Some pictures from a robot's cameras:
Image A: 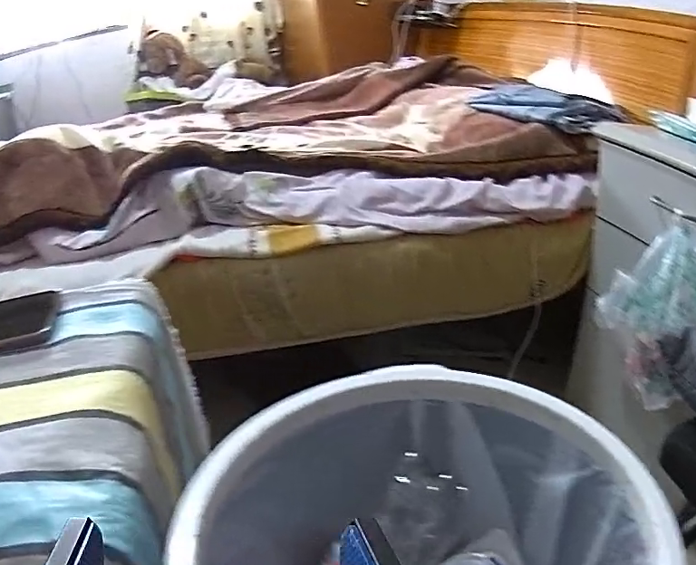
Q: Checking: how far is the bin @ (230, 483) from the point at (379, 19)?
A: 87.2 inches
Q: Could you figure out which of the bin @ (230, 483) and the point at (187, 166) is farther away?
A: the point at (187, 166)
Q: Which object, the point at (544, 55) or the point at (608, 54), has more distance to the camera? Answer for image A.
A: the point at (544, 55)
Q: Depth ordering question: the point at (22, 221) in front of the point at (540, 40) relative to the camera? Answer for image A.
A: yes
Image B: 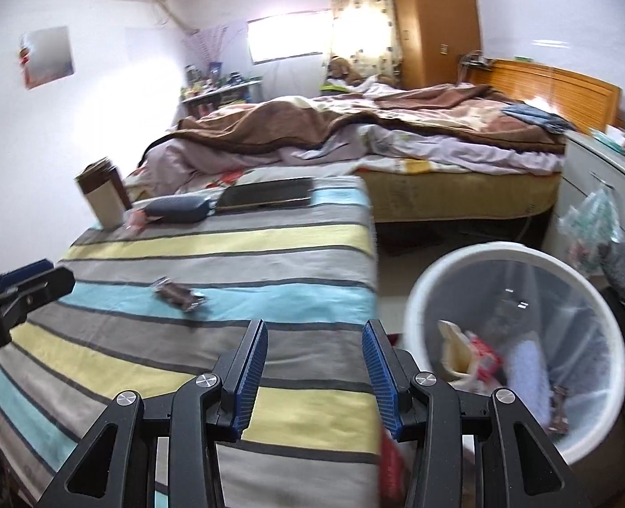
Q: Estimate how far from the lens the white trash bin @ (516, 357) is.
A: 8.1 inches
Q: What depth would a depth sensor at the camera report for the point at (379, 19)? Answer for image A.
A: 83.3 inches
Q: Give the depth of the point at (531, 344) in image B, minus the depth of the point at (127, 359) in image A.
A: -5.9 inches
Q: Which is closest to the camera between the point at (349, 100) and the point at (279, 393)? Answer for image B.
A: the point at (279, 393)
